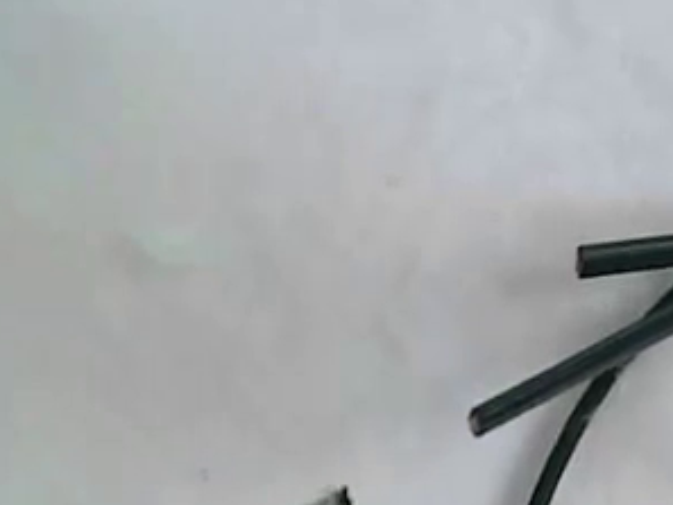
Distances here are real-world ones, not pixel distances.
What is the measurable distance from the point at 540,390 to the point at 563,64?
53 mm

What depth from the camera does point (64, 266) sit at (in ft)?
0.563

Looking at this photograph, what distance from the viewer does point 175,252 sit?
0.169 meters

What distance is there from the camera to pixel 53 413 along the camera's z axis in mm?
169

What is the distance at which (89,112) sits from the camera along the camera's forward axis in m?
0.174

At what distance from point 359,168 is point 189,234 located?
0.097ft

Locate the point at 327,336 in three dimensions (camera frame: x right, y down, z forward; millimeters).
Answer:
(-1, 13, 165)

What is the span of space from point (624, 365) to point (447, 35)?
0.060 metres

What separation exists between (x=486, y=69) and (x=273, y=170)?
0.125ft

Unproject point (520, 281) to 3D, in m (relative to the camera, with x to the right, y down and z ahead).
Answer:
(0.029, 0.005, 0.162)

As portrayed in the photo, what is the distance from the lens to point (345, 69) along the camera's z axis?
0.554ft

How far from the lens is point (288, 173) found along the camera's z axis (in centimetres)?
16.8

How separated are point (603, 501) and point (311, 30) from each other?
0.292 feet

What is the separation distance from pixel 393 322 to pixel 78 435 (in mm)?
54

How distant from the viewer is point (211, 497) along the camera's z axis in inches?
6.47

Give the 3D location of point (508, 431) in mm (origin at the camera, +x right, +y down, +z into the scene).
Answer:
(27, 28, 160)

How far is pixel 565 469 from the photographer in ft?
0.504

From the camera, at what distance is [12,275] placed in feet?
0.566
